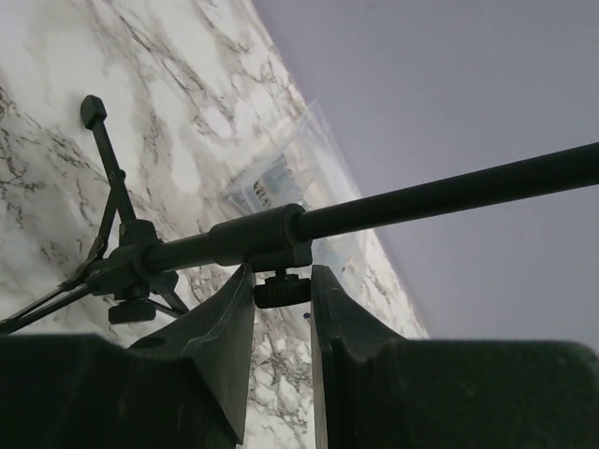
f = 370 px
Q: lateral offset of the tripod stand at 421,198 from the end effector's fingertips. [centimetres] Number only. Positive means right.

4.1

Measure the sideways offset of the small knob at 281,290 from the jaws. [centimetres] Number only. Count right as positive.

-0.1

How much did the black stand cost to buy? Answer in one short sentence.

I can't tell its price from the photo.

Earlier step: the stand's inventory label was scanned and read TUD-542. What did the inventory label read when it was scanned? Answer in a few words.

It read TUD-542.

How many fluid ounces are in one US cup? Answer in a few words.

8 fluid ounces

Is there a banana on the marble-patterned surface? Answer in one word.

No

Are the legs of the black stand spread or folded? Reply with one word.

Spread

